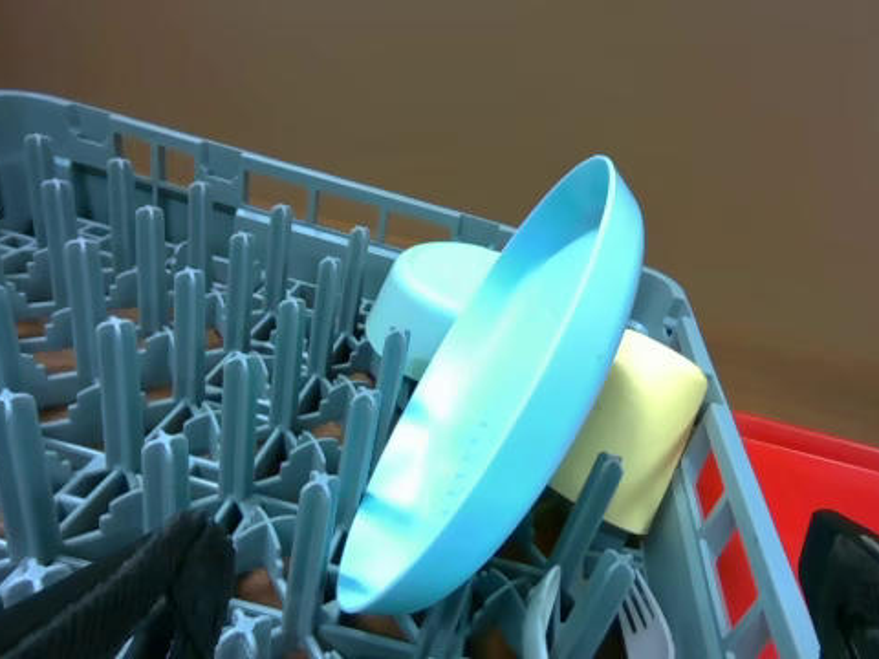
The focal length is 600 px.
The axial distance from the jaws to the white fork at (636,614) is 0.118 m.
The lateral move that lines the hand up with the white fork at (636,614) is 0.056 m to the right.
In the gripper's camera frame, the direction toward the white fork at (636,614) is down.
